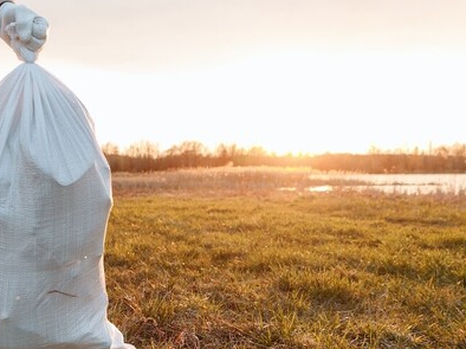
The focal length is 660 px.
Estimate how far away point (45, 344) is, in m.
1.546
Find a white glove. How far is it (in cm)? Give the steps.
Location: (21, 30)
Endpoints: (2, 4), (38, 52)
Size in pixels = sqrt((38 - 2)^2 + (52 - 4)^2) = 60 px
True size ≈ 14.2 cm
Distance = focal length * true size / size in pixels = 660 * 14.2 / 60 = 156.2 cm
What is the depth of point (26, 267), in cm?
151.3
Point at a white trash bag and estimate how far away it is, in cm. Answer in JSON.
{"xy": [28, 236], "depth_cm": 150.5}
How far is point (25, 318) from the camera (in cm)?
151.4
